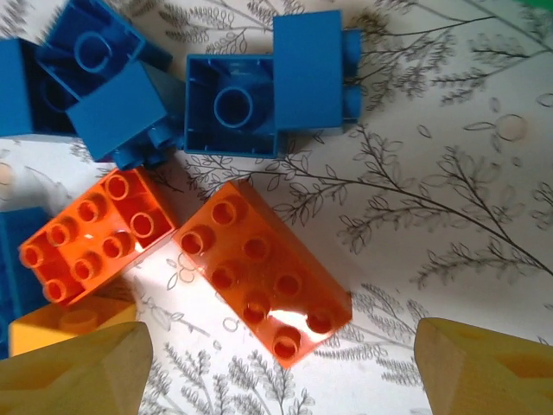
longest dimension the long red-orange brick @ column 260, row 272
In cm, please.
Somewhere around 6.2 centimeters.
How far should the jaws open to grab the shorter red-orange brick @ column 91, row 246, in cm?
The shorter red-orange brick @ column 91, row 246: about 3.2 centimeters.
Estimate the long red-orange brick @ column 260, row 272's real width, not how big it looks in the image. In cm, please.
Best guess: 3.4 centimeters.
How far does the long red-orange brick @ column 260, row 272 lie from the point of view of this shot, in cm?
That's 11.5 centimeters.
Depth reading at the shorter red-orange brick @ column 91, row 246, in cm?
It's roughly 12.8 centimeters from the lens.
